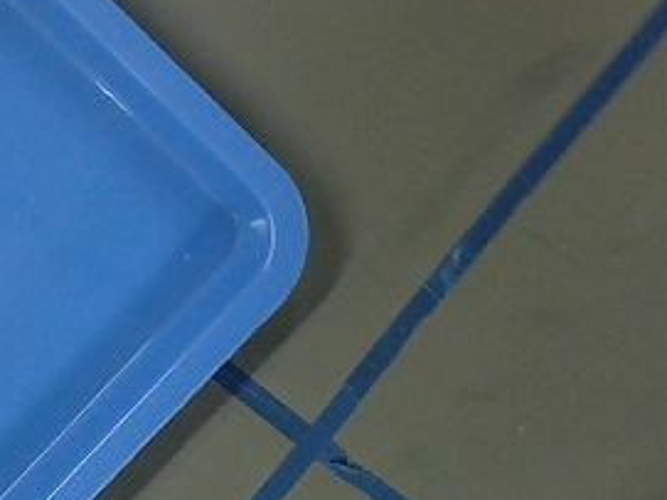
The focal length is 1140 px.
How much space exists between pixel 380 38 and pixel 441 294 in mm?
104

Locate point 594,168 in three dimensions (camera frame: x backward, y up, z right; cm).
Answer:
(-47.1, 3.2, 10.2)

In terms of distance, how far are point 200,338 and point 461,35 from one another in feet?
0.52

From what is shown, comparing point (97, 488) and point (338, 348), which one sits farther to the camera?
point (338, 348)

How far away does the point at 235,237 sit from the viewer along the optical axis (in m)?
0.45

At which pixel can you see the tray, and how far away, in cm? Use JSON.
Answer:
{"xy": [43, 35], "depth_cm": 44.8}

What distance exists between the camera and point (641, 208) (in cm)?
47.3

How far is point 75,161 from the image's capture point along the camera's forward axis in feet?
1.48

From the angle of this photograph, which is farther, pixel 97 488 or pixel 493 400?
pixel 493 400

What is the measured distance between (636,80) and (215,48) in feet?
0.54

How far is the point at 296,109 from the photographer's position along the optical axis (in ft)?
1.51

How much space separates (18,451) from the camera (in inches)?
17.73

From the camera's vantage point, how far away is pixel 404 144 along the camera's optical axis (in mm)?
464

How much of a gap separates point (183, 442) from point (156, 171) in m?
0.11

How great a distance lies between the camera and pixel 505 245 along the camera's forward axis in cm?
46.8

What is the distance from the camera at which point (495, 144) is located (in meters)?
0.47

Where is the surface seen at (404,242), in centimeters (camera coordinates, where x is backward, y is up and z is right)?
(-46.5, 0.3, 2.8)

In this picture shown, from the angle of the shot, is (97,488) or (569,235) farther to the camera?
(569,235)
